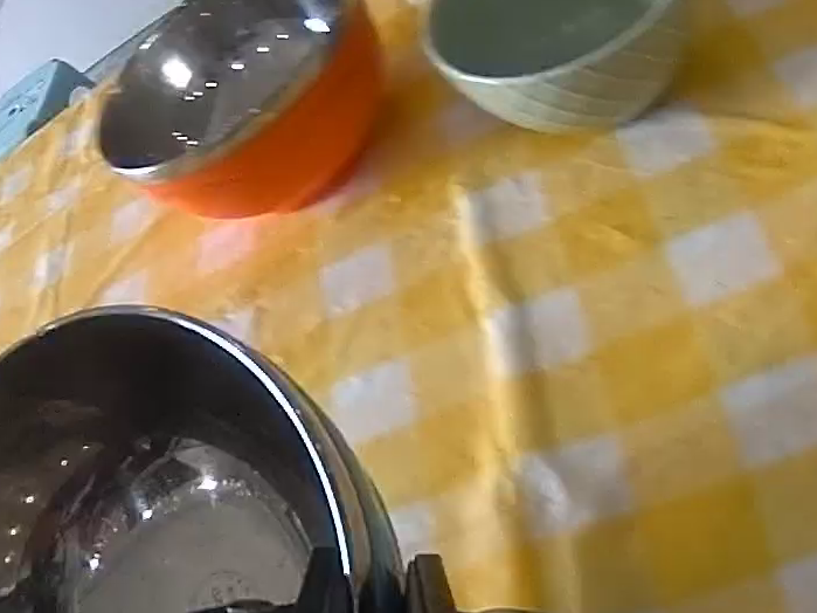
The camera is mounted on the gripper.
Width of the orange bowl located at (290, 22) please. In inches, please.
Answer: approximately 4 in
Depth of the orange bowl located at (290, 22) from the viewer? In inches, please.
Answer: approximately 14 in
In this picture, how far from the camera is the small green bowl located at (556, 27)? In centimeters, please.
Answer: approximately 31 cm
